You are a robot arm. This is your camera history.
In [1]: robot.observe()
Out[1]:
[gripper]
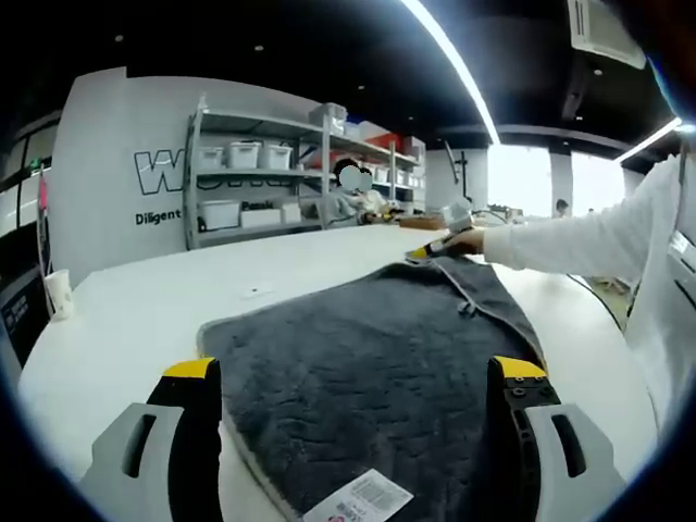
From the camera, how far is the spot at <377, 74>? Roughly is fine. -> about 8 ft
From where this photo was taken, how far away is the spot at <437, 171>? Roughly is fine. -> about 19 ft
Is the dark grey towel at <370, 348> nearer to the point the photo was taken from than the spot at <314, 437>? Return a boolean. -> false
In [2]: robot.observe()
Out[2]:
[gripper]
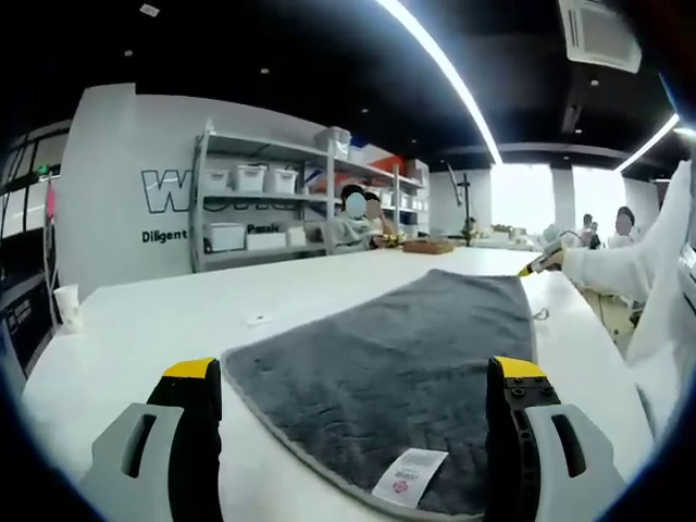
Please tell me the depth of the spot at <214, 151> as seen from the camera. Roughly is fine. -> about 7 ft
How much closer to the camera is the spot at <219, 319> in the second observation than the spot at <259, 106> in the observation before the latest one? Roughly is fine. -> 6 ft
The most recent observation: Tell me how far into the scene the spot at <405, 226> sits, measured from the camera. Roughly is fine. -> about 15 ft
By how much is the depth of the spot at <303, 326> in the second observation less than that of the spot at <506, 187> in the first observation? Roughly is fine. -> 15 ft
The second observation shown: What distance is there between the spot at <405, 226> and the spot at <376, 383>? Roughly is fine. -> about 15 ft
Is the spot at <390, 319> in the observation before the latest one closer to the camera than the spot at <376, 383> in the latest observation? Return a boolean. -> false
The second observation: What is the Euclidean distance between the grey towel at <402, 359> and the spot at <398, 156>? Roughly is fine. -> about 18 ft
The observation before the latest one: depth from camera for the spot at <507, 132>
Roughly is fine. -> about 13 ft
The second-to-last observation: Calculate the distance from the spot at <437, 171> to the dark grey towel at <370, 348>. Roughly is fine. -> about 21 ft
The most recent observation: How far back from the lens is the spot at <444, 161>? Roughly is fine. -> about 18 ft
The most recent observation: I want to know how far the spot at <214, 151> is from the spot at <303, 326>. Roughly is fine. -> about 8 ft
